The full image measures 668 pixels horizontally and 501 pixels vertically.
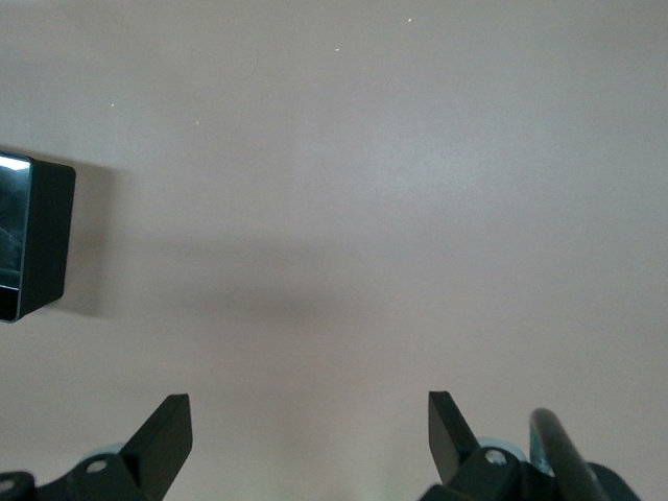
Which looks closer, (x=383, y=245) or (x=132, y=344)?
(x=383, y=245)

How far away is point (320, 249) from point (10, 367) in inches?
23.44

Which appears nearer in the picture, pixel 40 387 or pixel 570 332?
pixel 570 332

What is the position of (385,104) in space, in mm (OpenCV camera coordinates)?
(74, -222, 606)

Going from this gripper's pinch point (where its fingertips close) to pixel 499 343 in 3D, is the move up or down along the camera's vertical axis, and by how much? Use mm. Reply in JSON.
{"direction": "down", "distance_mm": 89}

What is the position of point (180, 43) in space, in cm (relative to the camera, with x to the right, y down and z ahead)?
(-23.9, -31.9, 61.2)

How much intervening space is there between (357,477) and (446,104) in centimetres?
63.5

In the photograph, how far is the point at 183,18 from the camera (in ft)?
1.988

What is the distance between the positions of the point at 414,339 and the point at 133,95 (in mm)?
592

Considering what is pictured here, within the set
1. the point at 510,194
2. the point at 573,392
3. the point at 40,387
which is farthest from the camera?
the point at 40,387

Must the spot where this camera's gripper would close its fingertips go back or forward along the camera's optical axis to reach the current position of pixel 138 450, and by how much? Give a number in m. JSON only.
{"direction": "back", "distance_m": 0.048}

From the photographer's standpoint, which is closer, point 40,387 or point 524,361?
point 524,361

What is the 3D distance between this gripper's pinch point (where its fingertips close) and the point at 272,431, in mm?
599

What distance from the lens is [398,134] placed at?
0.612 metres

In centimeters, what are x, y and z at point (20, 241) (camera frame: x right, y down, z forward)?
(-51.4, -1.7, 65.0)

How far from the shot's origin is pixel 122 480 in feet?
0.323

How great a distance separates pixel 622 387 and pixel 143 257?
81.2cm

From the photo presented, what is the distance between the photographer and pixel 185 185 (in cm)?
64.4

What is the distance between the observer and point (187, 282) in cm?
66.8

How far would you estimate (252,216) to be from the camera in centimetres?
64.4

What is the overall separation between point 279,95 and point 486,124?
0.316m

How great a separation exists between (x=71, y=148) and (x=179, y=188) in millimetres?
187

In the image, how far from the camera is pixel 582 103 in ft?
1.932

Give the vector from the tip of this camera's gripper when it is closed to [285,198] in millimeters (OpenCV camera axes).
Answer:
(-70, -144, 473)

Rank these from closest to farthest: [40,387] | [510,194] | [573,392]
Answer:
[510,194]
[573,392]
[40,387]

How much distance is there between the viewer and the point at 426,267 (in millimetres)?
639

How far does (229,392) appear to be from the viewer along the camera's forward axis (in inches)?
27.25
